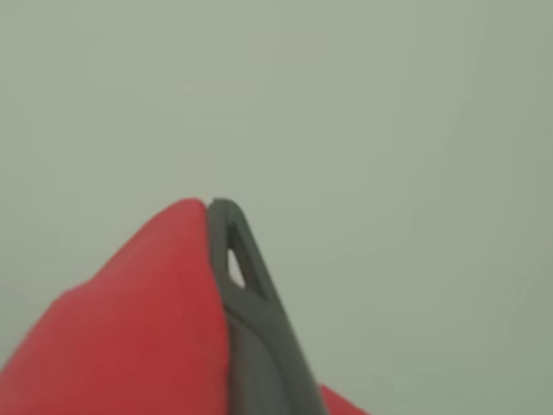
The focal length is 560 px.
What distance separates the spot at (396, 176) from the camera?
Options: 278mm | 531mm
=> 531mm
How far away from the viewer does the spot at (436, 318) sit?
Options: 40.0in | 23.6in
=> 23.6in
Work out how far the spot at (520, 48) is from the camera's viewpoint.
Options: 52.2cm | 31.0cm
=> 52.2cm
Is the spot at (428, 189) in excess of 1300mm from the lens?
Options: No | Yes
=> No
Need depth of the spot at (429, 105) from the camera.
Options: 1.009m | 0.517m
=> 0.517m
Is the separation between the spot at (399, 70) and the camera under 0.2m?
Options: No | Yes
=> No
